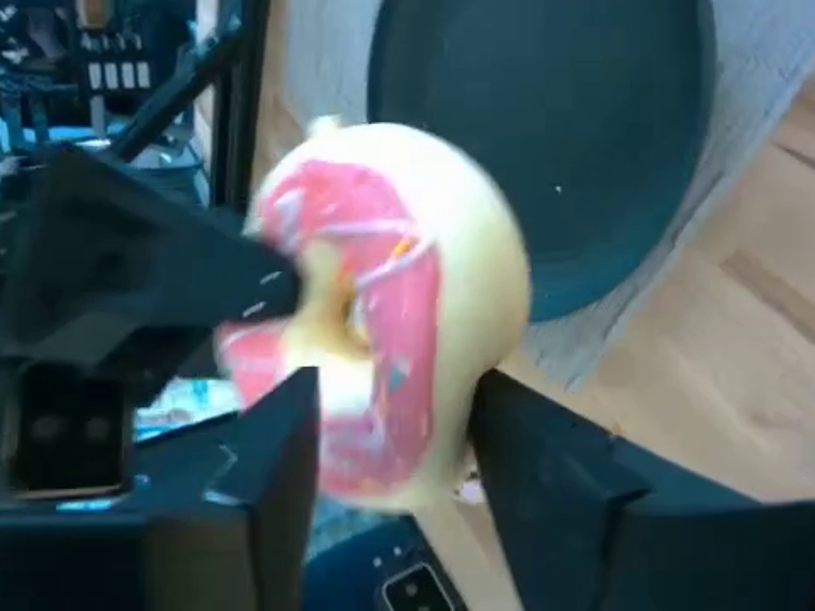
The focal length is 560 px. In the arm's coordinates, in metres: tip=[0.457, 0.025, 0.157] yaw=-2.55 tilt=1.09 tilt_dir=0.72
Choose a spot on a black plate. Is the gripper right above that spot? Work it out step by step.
Black plate: at (561, 85)
Where the gripper would land: (406, 398)
Offset right in the picture ≈ -0.112 m (measured parallel to the ground, though from here the point appears right of the landing spot)
Offset up in the picture ≈ 0.043 m
Picture right, in the arm's axes = (cos(yaw), sin(yaw)) = (cos(-2.55), sin(-2.55)) = (-0.830, -0.558)
Picture up, in the arm's axes = (-sin(yaw), cos(yaw)) = (0.558, -0.830)
Move = offset right × picture right + offset up × picture up = -0.112 × (-0.830, -0.558) + 0.043 × (0.558, -0.830) = (0.117, 0.027) m
Target = tip + move = (0.457, 0.025) + (0.117, 0.027) = (0.574, 0.052) m
Length of the move = √(0.117² + 0.027²) = 0.120 m
Lined up (within 0.02 m)? 0.120 ≥ 0.02, so no
